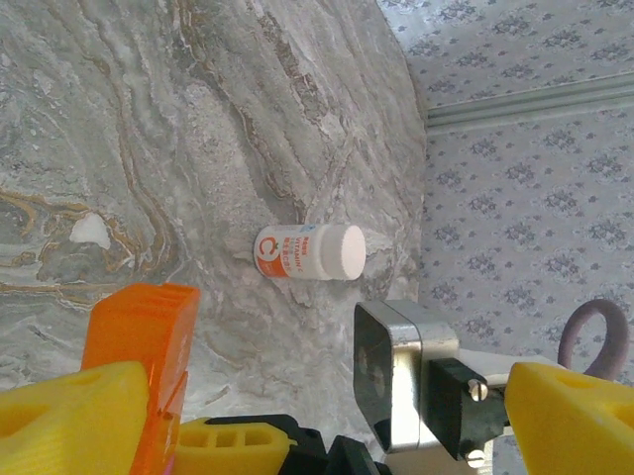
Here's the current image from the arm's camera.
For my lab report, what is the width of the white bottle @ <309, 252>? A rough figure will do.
approximately 4 centimeters

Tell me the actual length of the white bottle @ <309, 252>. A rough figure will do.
approximately 9 centimeters

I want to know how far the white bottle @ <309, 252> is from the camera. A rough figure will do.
approximately 29 centimeters

